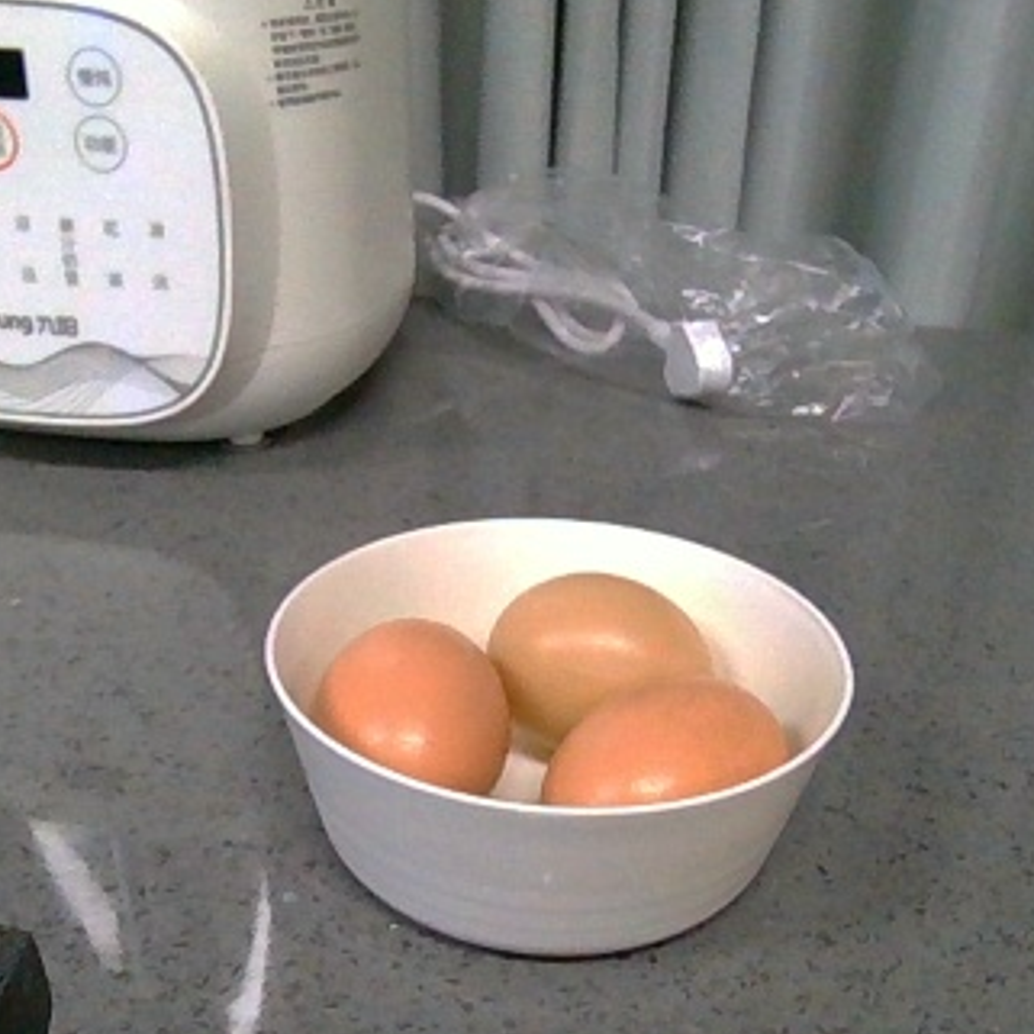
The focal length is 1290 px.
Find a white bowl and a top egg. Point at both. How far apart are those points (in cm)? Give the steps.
White bowl: pixel (497, 871), depth ≈ 22.8 cm
Top egg: pixel (578, 639), depth ≈ 27.9 cm
Gap across the image ≈ 4.7 cm
Depth gap = 27.9 − 22.8 = 5.1 cm
Distance = √(gap across the image² + depth gap²) = √(4.7² + 5.1²) = 6.9 cm
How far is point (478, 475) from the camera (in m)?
0.463
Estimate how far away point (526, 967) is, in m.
0.248
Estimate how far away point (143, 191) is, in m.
0.395
